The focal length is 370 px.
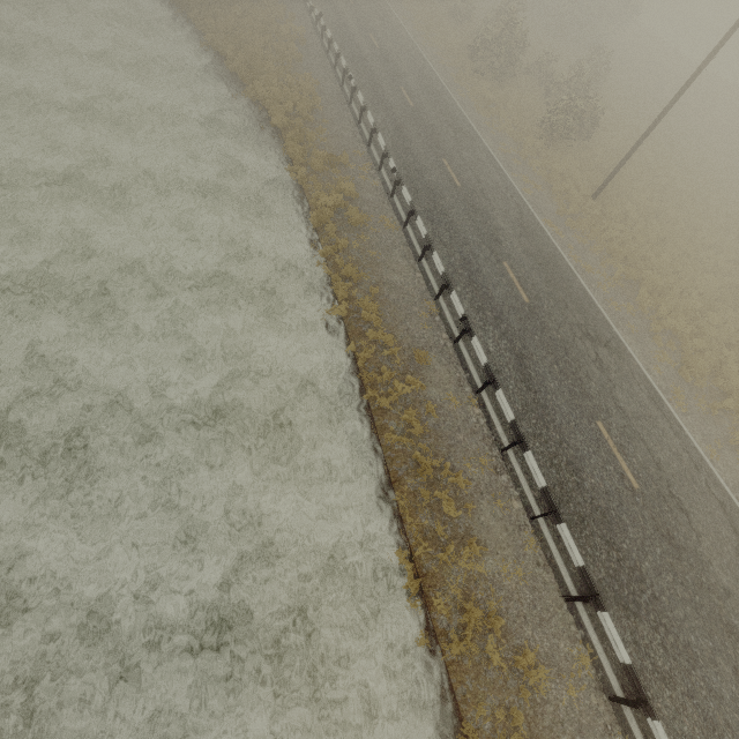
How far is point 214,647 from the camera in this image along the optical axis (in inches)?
316

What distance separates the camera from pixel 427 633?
8.73 metres

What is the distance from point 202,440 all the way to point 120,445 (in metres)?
1.99

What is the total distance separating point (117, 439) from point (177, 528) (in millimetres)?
2932

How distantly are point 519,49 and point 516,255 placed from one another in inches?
768

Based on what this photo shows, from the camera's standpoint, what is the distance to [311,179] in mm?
16328

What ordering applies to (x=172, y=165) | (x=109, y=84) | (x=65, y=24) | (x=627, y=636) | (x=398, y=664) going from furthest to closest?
(x=65, y=24) → (x=109, y=84) → (x=172, y=165) → (x=627, y=636) → (x=398, y=664)

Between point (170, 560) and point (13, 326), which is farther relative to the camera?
point (13, 326)

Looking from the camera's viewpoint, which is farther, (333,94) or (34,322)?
(333,94)

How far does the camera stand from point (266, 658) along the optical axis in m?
8.11

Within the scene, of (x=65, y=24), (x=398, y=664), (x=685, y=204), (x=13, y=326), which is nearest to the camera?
(x=398, y=664)

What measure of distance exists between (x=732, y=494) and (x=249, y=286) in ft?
58.2

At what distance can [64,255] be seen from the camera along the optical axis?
12.4m

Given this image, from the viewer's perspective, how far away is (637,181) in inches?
915

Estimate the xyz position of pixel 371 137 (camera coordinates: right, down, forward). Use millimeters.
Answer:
(85, -11405, 18203)

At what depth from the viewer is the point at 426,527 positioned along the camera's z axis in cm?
973

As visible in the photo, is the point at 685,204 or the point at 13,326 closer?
the point at 13,326

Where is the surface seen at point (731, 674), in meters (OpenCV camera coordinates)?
(8.95, 7.55, 9.13)

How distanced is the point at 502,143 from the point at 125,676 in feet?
90.3

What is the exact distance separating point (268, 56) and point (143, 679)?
27.8 metres

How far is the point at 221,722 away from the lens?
7.46 metres

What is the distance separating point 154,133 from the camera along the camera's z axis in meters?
16.5
